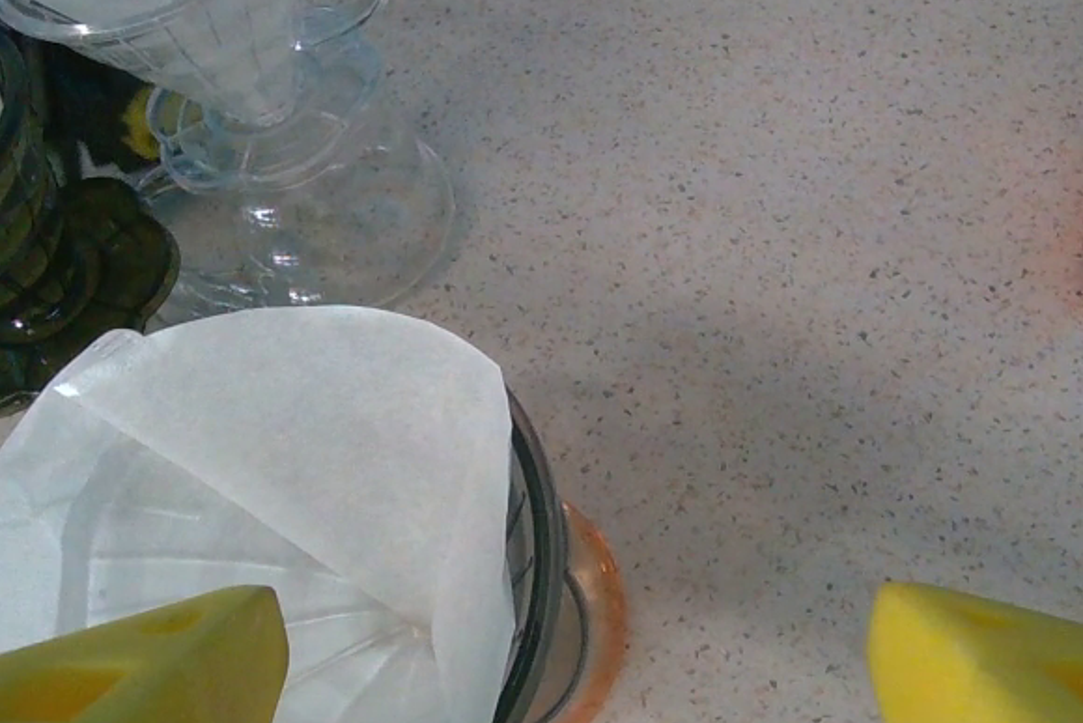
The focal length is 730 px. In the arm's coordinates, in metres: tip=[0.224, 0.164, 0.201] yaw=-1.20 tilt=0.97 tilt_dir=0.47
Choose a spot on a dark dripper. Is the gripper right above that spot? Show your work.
Dark dripper: pixel (10, 232)
Going straight down, the gripper lands at: (655, 704)
Error right in the picture ≈ -0.187 m
Error up in the picture ≈ 0.131 m
Picture right, in the arm's axes = (cos(yaw), sin(yaw)) = (cos(-1.20), sin(-1.20)) = (0.362, -0.932)
Picture up, in the arm's axes = (-sin(yaw), cos(yaw)) = (0.932, 0.362)
Move = error right * picture right + error up * picture up = -0.187 * (0.362, -0.932) + 0.131 * (0.932, 0.362) = (0.054, 0.222) m
New position = tip + move = (0.224, 0.164) + (0.054, 0.222) = (0.278, 0.386) m
Length of the move = sqrt(0.054^2 + 0.222^2) = 0.228 m
Lined up (within 0.02 m)? 0.228 >= 0.02, so no
